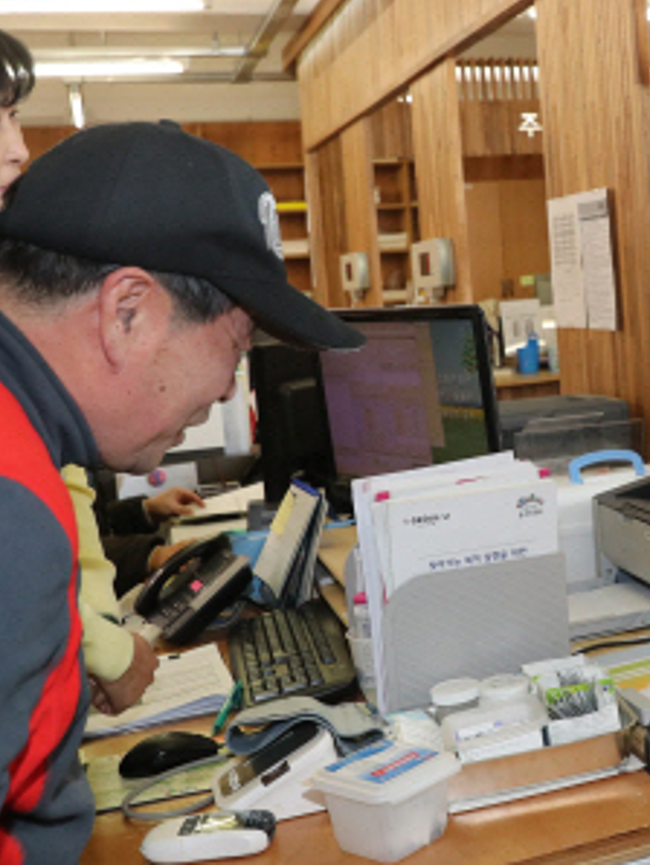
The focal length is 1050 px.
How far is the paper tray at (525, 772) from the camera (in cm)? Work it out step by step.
Endpoints: (448, 792), (623, 754)
Physical size ~ 21.6 cm
Size in the image = sqrt((623 - 448)**2 + (792 - 754)**2) = 179 px
Depth = focal length * physical size / size in the image = 1050 * 21.6 / 179 = 126.7 cm
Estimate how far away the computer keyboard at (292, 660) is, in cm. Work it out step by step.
Endpoints: (231, 671), (349, 644)
Physical size ~ 20.1 cm
Size in the image = sqrt((349 - 231)**2 + (671 - 644)**2) = 121 px
Depth = focal length * physical size / size in the image = 1050 * 20.1 / 121 = 174.4 cm
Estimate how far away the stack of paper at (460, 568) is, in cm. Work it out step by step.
Endpoints: (396, 473), (422, 708)
Physical size ~ 32.7 cm
Size in the image = sqrt((422 - 396)**2 + (708 - 473)**2) = 236 px
Depth = focal length * physical size / size in the image = 1050 * 32.7 / 236 = 145.5 cm
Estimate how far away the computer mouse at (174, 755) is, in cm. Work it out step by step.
Endpoints: (119, 772), (214, 739)
Physical size ~ 13.6 cm
Size in the image = sqrt((214 - 119)**2 + (772 - 739)**2) = 101 px
Depth = focal length * physical size / size in the image = 1050 * 13.6 / 101 = 141.4 cm
